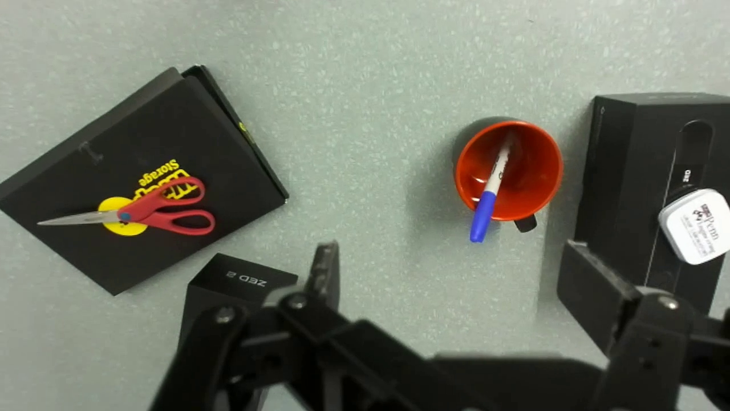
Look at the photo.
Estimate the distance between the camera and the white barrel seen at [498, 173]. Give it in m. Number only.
0.384

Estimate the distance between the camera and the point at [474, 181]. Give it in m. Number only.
0.445

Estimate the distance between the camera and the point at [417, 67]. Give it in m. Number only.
0.419

